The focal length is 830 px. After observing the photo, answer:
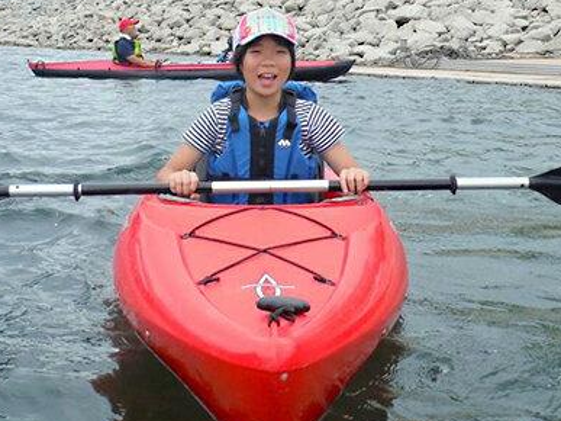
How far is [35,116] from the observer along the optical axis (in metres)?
11.3

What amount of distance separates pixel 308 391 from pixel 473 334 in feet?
4.75

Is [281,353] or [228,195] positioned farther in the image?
[228,195]

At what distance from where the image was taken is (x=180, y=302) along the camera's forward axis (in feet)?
9.38

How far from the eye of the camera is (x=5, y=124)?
1057 cm

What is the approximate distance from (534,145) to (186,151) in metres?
5.45

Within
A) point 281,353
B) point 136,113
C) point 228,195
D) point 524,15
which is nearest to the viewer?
point 281,353

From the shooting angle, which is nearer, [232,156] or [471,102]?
[232,156]

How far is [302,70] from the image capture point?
13.7 metres

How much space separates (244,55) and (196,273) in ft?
3.74

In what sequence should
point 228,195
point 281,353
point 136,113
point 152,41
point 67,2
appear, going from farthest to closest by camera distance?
point 67,2
point 152,41
point 136,113
point 228,195
point 281,353

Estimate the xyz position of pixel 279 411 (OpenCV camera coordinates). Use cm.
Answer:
(0, 59, 246)

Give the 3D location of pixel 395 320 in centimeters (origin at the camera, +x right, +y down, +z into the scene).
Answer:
(46, 44, 333)

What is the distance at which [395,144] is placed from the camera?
28.4ft

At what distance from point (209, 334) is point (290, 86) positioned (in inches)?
73.2

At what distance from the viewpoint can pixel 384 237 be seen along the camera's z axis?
137 inches

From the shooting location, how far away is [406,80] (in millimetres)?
14766

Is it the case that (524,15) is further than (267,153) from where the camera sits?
Yes

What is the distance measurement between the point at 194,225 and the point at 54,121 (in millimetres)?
7986

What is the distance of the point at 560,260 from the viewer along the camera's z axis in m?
4.79

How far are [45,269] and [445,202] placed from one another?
2956 mm

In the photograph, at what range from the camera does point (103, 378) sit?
3.32 meters

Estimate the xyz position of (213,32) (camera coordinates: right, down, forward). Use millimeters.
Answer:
(-1882, -5011, 23564)
